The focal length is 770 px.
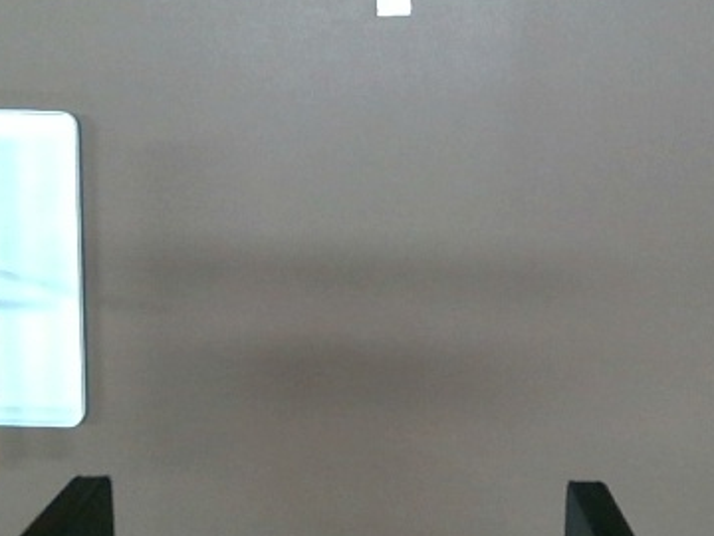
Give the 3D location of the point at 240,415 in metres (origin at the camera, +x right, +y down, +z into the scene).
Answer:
(-0.089, 0.113, 0.608)

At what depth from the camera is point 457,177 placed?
1.857 ft

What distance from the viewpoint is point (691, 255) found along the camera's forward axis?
575 millimetres

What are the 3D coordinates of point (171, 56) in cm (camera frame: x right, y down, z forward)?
(-13.4, -15.3, 55.1)

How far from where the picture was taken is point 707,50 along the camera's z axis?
542mm

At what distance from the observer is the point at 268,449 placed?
61.4 cm

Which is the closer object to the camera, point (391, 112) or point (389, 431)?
point (391, 112)

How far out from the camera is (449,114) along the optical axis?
556mm

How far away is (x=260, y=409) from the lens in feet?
1.991

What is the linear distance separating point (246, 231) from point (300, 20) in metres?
0.159

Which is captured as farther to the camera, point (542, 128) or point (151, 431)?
point (151, 431)

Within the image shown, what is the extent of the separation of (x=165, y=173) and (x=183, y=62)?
3.23 inches

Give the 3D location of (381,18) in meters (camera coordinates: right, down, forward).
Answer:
(0.018, -0.180, 0.542)

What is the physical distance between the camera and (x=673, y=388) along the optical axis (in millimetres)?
598

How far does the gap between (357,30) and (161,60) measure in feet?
0.471

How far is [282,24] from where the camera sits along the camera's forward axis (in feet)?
1.786

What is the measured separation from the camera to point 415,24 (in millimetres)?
543

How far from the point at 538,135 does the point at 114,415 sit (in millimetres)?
387

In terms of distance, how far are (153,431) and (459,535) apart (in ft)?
0.833

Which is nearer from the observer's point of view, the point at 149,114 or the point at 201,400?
the point at 149,114

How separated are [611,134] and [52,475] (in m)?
0.503
